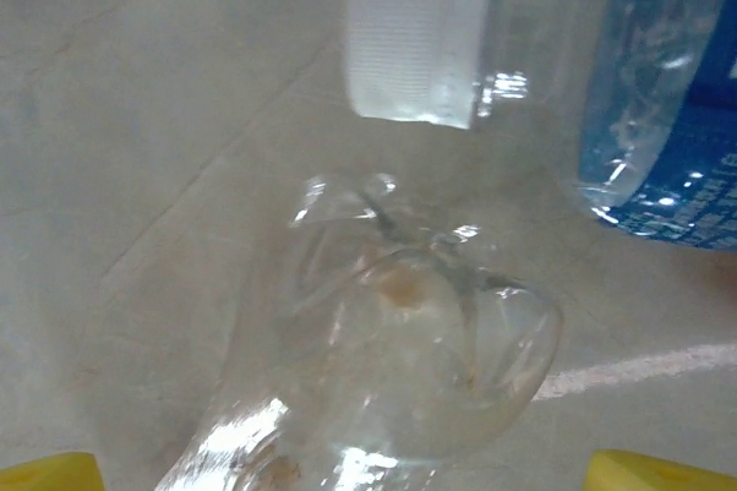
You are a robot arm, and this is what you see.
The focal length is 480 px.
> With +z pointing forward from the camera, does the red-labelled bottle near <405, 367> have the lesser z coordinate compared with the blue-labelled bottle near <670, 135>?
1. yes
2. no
2
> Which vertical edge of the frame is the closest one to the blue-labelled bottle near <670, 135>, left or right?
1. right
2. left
1
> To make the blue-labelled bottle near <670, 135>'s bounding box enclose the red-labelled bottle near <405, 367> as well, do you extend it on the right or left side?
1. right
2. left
2
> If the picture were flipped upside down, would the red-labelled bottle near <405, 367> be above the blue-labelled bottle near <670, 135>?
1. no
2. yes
2
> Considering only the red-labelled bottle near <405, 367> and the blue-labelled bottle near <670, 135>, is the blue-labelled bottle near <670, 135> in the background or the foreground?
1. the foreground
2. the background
1
